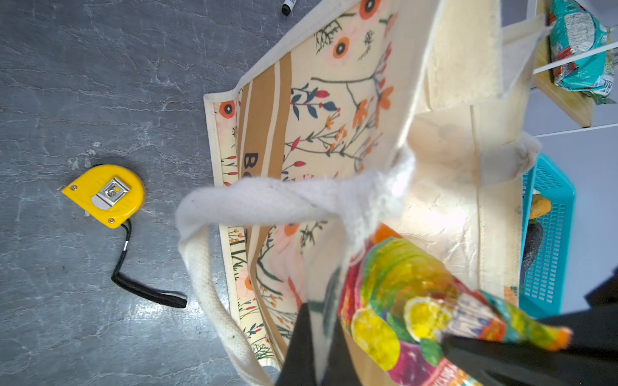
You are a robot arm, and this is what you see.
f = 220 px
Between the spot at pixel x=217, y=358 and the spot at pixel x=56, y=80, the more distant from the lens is the spot at pixel x=217, y=358.
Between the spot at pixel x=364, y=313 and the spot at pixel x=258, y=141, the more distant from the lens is the spot at pixel x=258, y=141.
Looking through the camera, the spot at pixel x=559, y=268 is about 57 cm away.
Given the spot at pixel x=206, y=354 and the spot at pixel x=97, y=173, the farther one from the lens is the spot at pixel x=206, y=354.
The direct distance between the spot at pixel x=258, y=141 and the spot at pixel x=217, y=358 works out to 29 cm.
